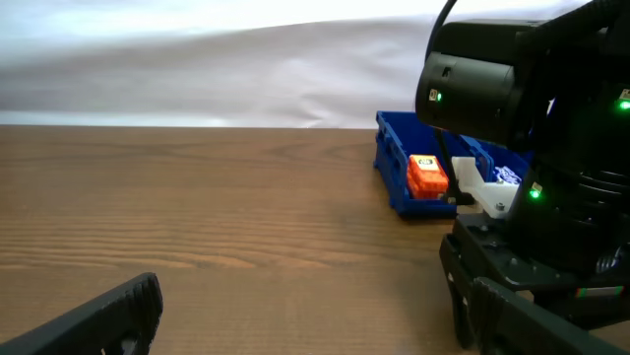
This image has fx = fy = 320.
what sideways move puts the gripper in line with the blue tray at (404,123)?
11.9 centimeters right

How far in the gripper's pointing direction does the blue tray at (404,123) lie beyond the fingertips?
40.7 centimeters

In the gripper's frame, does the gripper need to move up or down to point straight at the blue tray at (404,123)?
down

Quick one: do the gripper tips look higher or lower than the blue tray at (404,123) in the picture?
lower

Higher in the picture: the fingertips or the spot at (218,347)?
the fingertips

